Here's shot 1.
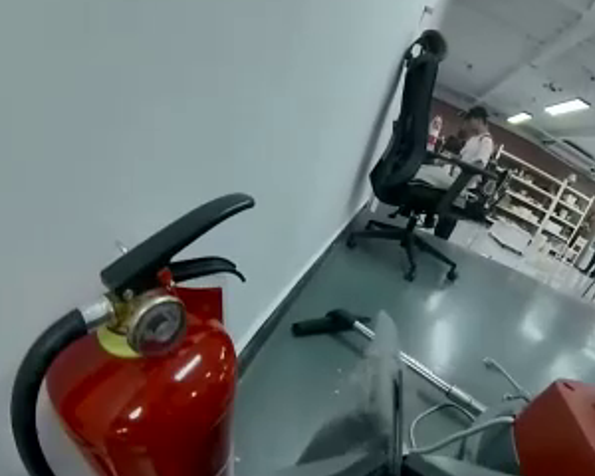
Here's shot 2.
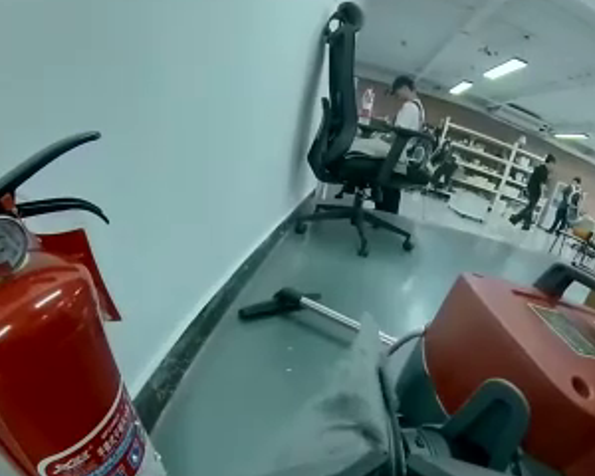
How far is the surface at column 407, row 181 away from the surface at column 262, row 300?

about 92.9 cm

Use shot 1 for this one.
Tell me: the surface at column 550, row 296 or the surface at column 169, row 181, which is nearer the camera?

the surface at column 169, row 181

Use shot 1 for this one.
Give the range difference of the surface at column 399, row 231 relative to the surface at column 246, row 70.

about 126.5 cm

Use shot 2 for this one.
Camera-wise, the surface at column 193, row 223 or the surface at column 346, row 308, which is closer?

the surface at column 193, row 223

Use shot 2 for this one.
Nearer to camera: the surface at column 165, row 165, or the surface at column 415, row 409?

the surface at column 415, row 409

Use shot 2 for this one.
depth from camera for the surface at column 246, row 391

about 58.3 cm

